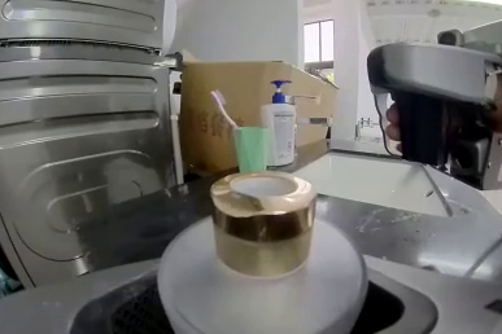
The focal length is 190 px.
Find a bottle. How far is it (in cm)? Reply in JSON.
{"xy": [276, 114], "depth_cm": 43.0}
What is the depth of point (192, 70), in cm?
75.9
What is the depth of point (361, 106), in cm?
178.8
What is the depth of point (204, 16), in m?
1.397
